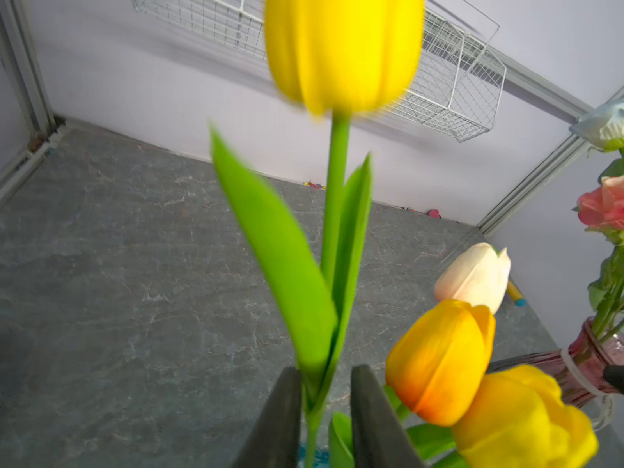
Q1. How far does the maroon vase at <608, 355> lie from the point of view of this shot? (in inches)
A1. Approx. 12.0 in.

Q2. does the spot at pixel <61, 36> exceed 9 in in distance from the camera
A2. Yes.

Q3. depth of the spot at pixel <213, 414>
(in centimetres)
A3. Approx. 31.8 cm.

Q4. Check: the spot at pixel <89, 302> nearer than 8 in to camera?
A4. No.

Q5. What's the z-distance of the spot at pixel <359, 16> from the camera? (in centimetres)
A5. Approx. 6.1 cm.

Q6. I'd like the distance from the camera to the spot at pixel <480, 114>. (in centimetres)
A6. Approx. 61.1 cm.

